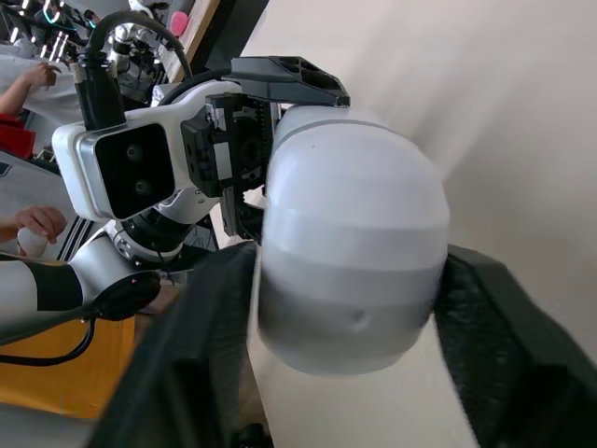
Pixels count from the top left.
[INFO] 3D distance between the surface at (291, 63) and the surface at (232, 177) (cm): 6.2
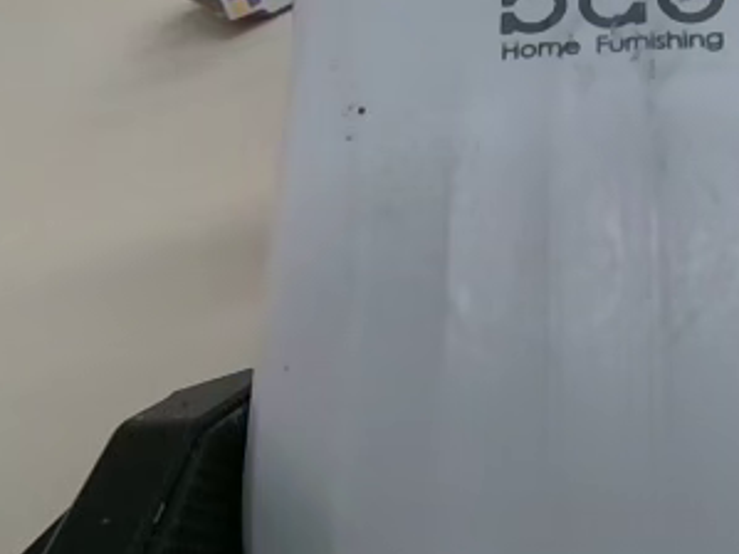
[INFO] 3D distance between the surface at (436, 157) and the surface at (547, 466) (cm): 2.7
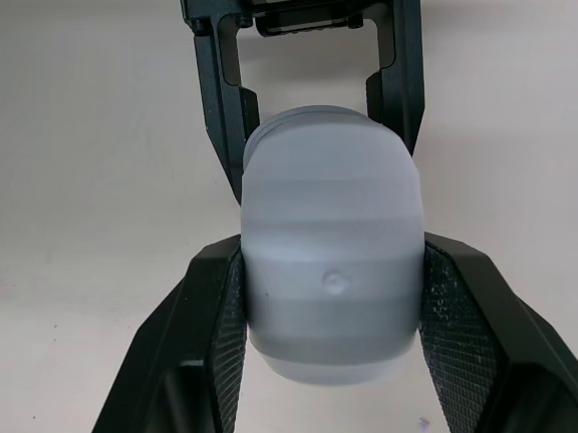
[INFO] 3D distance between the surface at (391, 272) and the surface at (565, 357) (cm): 3.2
